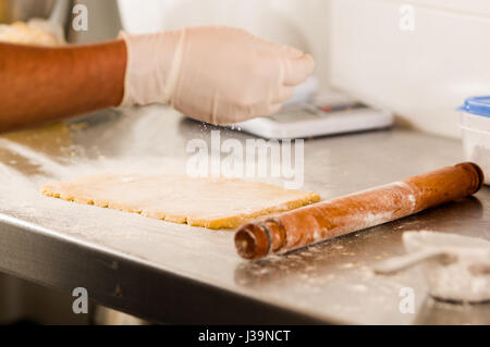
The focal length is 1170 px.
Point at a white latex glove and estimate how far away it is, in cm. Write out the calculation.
Location: (213, 72)
Opposite edges: (126, 67), (307, 76)
Size in the image = √((307 − 126)² + (76 − 67)²) = 181 px
Actual size ≈ 19.5 cm
Depth = focal length × actual size / size in the image = 1170 × 19.5 / 181 = 126.0 cm
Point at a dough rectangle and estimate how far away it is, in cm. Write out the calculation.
Location: (183, 198)
Opposite edges: (41, 189), (318, 200)
Size in the image = √((318 − 41)² + (200 − 189)²) = 277 px
Actual size ≈ 28.6 cm
Depth = focal length × actual size / size in the image = 1170 × 28.6 / 277 = 120.8 cm
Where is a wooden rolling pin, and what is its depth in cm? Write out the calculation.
Location: (357, 211)
Opposite edges: (237, 246), (481, 174)
Size in the image = √((481 − 237)² + (246 − 174)²) = 254 px
Actual size ≈ 23.8 cm
Depth = focal length × actual size / size in the image = 1170 × 23.8 / 254 = 109.6 cm
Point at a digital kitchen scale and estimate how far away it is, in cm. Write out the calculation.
Location: (318, 116)
Opposite edges: (232, 126), (390, 112)
Size in the image = √((390 − 232)² + (126 − 112)²) = 159 px
Actual size ≈ 21.2 cm
Depth = focal length × actual size / size in the image = 1170 × 21.2 / 159 = 156.0 cm
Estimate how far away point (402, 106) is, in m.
1.616
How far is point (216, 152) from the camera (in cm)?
143.8
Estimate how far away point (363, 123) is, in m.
1.571
